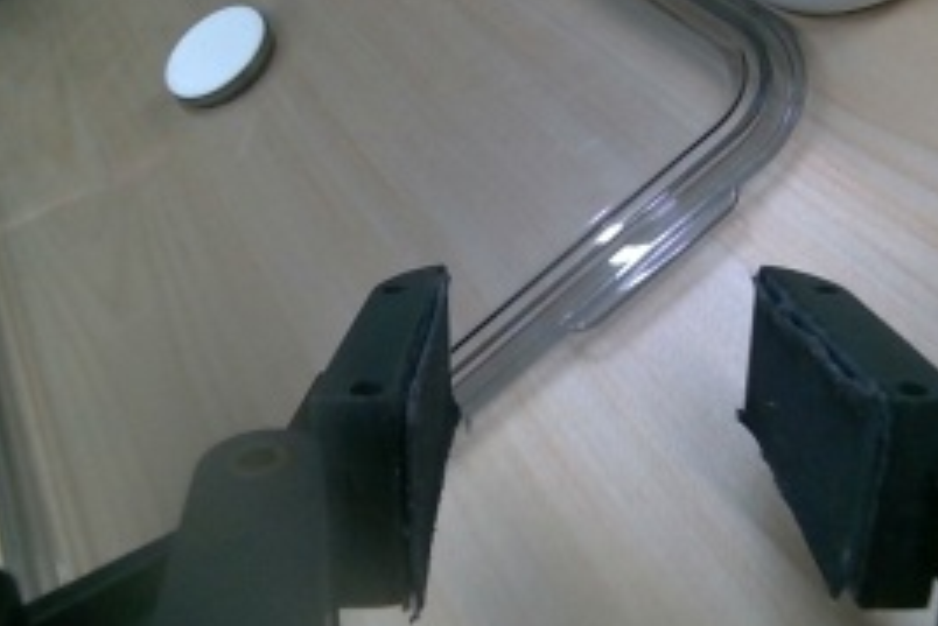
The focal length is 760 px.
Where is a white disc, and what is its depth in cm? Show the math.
Location: (218, 57)
Edges: (178, 97), (260, 16)
Size in pixels = √((260 − 178)² + (97 − 16)²) = 115 px
Real size ≈ 3.5 cm
Depth = focal length × real size / size in pixels = 760 × 3.5 / 115 = 23.1 cm
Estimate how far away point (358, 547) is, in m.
0.077
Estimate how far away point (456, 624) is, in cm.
13.3
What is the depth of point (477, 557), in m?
0.137
